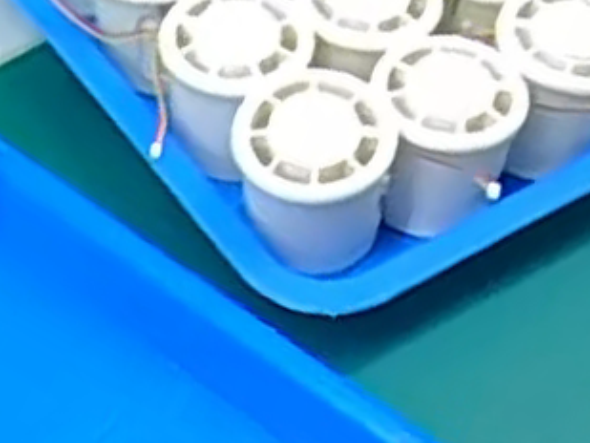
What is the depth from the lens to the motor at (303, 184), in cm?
47.6
